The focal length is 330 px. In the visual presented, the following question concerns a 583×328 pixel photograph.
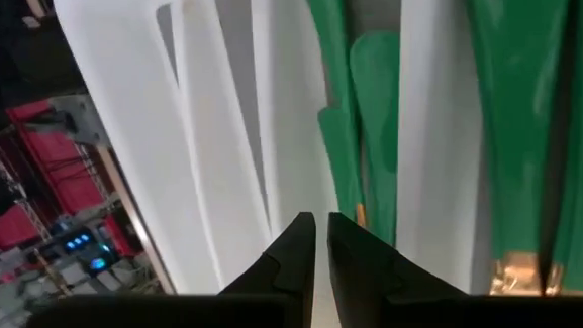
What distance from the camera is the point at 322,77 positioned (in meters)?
0.130

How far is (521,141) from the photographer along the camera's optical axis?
0.087 metres

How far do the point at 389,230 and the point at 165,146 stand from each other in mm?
153

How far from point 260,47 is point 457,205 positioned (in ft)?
0.296

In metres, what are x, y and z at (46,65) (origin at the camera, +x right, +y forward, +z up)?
(-0.190, 0.256, 0.077)

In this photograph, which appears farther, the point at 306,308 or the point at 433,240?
the point at 433,240

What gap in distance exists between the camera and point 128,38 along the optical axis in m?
0.183

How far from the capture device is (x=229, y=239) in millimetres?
203

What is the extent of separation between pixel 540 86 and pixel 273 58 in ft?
0.277

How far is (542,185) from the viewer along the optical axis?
90mm

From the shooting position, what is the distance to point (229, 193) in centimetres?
19.5

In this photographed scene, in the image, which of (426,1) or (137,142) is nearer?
(426,1)

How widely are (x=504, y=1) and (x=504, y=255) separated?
0.075 m

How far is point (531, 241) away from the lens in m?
0.097

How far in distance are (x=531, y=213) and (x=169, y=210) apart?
0.206m

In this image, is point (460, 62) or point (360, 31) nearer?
point (460, 62)

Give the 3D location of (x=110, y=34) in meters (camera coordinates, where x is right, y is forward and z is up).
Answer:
(-0.098, 0.179, 0.070)

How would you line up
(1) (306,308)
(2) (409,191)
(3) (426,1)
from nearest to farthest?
(1) (306,308) → (3) (426,1) → (2) (409,191)

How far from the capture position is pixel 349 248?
78 millimetres

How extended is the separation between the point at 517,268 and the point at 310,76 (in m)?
0.098

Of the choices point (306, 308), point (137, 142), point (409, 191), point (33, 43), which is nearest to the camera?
point (306, 308)

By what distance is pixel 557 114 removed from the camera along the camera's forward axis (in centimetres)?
8.3

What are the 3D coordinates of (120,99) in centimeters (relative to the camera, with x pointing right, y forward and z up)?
(-10.0, 19.4, 3.8)
